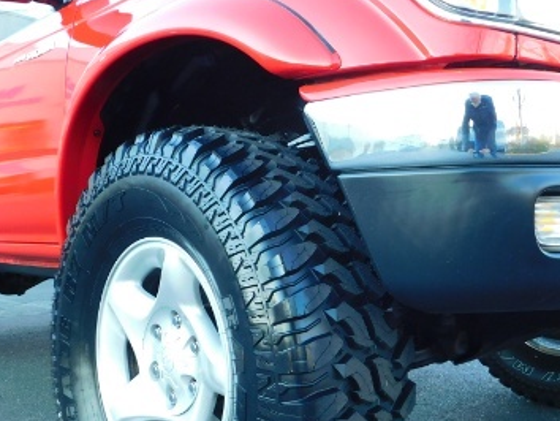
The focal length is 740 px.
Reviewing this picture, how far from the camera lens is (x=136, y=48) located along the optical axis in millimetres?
1670

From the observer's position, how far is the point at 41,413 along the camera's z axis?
8.75 feet

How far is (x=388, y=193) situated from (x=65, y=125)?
106cm

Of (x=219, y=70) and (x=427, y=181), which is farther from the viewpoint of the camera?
(x=219, y=70)

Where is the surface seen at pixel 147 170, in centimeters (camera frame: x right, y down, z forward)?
(-26, -8, 147)

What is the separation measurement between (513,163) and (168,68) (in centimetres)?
102

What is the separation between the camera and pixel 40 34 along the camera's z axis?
7.57 feet

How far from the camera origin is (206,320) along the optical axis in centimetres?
143

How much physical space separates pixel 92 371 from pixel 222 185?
63 cm

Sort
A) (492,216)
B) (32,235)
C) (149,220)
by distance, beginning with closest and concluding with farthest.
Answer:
(492,216)
(149,220)
(32,235)

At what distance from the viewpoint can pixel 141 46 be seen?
166 centimetres

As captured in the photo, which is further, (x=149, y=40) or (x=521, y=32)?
(x=149, y=40)

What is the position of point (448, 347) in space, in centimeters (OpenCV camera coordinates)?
(35, 28, 151)

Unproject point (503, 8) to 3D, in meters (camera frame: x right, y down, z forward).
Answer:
(0.37, -0.33, 1.19)

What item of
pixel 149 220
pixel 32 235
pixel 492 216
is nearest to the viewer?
pixel 492 216

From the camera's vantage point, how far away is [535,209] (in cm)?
109

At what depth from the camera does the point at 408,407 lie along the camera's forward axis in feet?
4.14

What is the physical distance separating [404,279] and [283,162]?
1.08 ft

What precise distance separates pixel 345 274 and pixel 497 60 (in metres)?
0.42

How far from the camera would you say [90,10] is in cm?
207

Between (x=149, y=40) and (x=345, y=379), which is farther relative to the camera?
(x=149, y=40)

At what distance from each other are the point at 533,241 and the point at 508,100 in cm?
21

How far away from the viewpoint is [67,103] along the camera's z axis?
1992 millimetres
